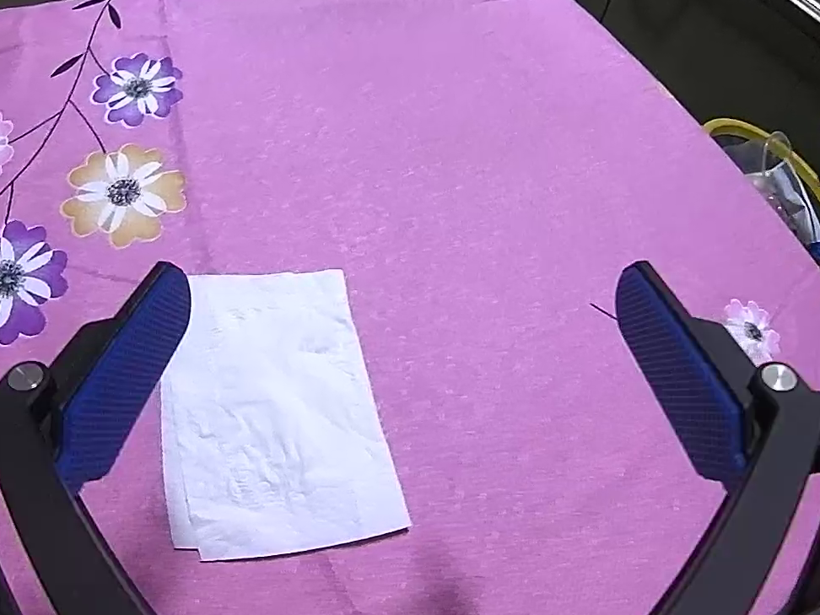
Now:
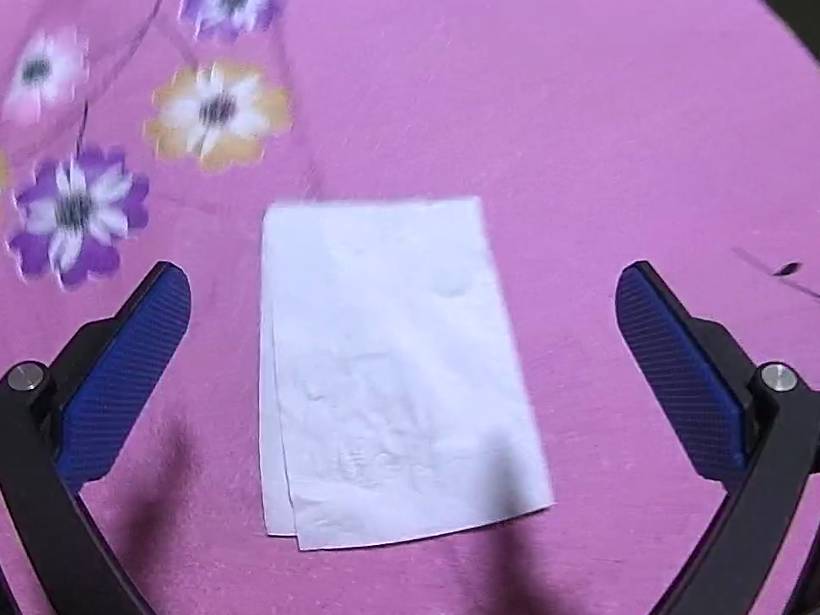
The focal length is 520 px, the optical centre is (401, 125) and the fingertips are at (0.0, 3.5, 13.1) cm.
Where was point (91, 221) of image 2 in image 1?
[20, 287]
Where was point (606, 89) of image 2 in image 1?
[470, 164]
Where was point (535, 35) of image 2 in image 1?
[406, 117]
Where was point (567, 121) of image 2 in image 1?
[430, 196]
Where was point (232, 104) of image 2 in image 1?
[136, 185]
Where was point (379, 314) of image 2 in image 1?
[257, 368]
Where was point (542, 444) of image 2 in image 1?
[398, 476]
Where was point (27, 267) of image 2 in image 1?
out of view
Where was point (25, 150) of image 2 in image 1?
out of view
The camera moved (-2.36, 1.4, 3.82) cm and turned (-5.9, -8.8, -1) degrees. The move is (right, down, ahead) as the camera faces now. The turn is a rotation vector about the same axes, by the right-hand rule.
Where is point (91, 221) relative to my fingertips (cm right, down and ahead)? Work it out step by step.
Same point in image 1: (20, 287)
Lens distortion: too large to triangulate
Estimated depth ≈ 19.4 cm
Right of the camera ≈ -13.4 cm
Down from the camera ≈ 4.2 cm
Offset = (right, down, depth) − fingertips = (-13.4, 4.2, 19.4) − (0.0, 3.5, 13.1) = (-13.4, 0.7, 6.3) cm
Would the fingertips close on that exact spot? no
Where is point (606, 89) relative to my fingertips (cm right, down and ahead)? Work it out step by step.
Same point in image 1: (470, 164)
Lens distortion: too large to triangulate
Estimated depth ≈ 28.2 cm
Right of the camera ≈ 11.8 cm
Down from the camera ≈ -2.1 cm
Offset = (right, down, depth) − fingertips = (11.8, -2.1, 28.2) − (0.0, 3.5, 13.1) = (11.8, -5.6, 15.1) cm
Would the fingertips close on that exact spot? no
